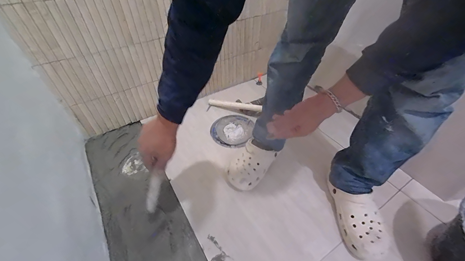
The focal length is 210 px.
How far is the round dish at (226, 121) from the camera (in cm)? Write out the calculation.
Edges: (209, 131), (252, 131)
Actual size ≈ 17.6 cm
Apparent size = 252 − 209 = 43 px
Distance from the camera = focal length × actual size ÷ apparent size = 210 × 17.6 ÷ 43 = 86.0 cm
